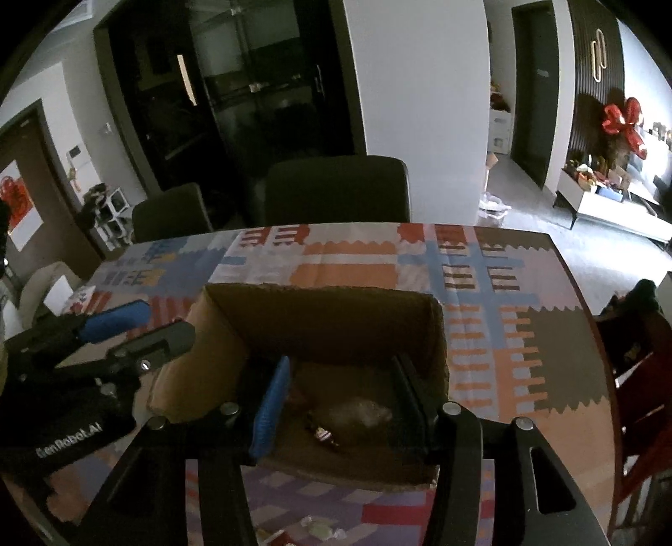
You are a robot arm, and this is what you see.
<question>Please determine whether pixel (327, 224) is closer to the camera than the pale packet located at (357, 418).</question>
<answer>no</answer>
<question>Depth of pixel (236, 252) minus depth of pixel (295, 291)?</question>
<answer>31 centimetres</answer>
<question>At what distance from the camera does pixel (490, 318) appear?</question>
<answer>34 centimetres</answer>
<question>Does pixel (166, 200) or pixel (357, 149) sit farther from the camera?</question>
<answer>pixel (357, 149)</answer>
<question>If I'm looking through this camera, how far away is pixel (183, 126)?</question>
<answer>117 centimetres</answer>
